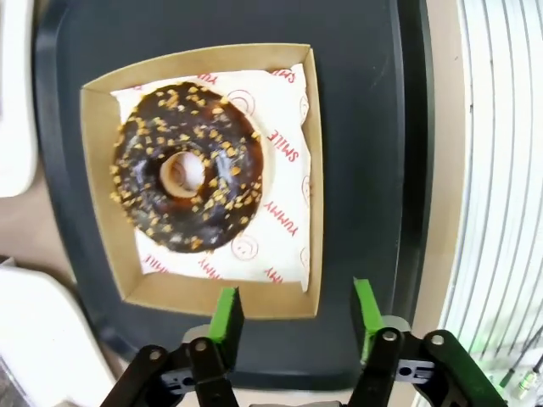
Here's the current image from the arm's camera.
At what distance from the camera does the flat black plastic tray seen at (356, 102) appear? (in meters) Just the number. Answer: 0.161
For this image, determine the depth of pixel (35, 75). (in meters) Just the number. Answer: 0.163
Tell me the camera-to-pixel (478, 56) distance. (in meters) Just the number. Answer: 0.236
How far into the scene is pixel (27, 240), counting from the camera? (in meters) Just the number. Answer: 0.237
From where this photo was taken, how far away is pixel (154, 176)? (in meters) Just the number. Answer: 0.166
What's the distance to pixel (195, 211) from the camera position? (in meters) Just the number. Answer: 0.166
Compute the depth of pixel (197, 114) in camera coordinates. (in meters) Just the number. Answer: 0.149
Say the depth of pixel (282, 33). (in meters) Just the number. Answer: 0.153
